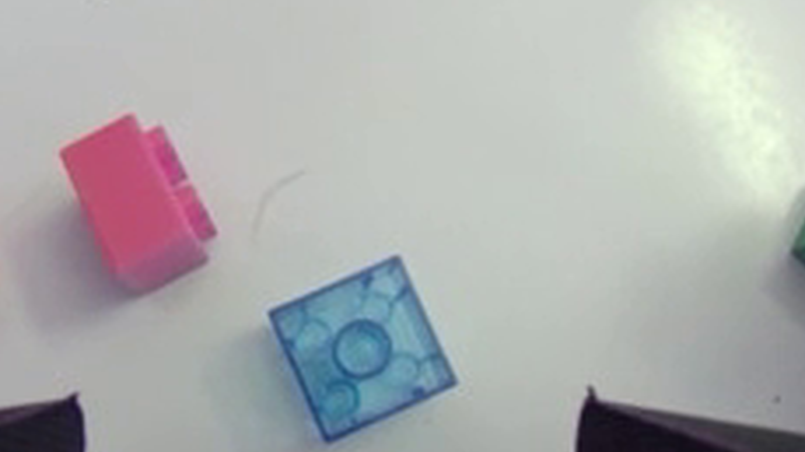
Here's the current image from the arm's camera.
1. In the picture, would the small red plastic brick located at (124, 166) be moved right or left to get to the small translucent blue brick located at (355, 338)?
right
2. Does the small translucent blue brick located at (355, 338) measure more than 20 millimeters in width?
yes
3. Looking at the frame, which way is the small red plastic brick located at (124, 166) from the small translucent blue brick located at (355, 338), up or down?
up
